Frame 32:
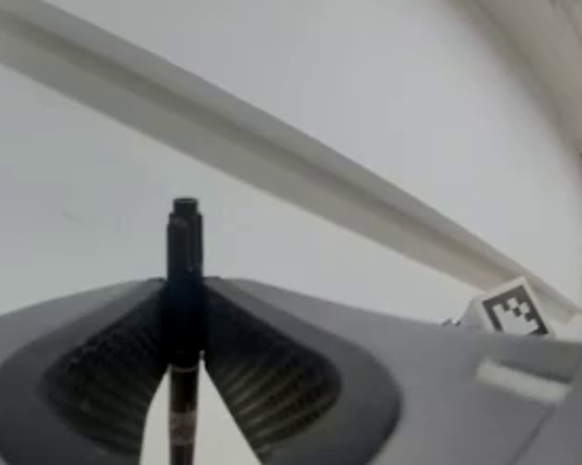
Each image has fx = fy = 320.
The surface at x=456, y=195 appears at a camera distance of 129cm.
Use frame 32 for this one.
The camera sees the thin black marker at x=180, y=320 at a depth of 11cm.
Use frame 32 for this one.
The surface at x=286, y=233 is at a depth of 103cm.
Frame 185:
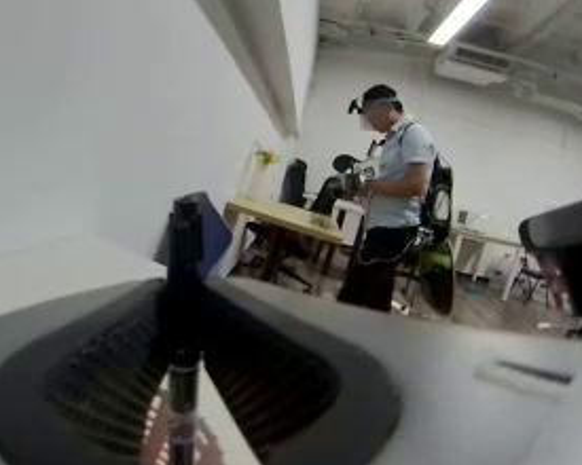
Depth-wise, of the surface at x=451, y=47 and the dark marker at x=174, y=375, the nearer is the dark marker at x=174, y=375.
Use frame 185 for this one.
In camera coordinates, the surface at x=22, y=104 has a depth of 27cm.
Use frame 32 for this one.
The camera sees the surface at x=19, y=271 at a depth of 60cm.
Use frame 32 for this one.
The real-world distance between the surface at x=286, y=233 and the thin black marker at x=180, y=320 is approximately 93cm.
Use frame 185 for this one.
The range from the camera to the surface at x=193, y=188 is 104cm.
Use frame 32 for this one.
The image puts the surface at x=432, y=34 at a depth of 135cm.
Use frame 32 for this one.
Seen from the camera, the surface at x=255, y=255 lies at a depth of 97cm.
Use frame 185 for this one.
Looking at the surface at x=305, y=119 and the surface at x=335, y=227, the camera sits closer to the surface at x=335, y=227.
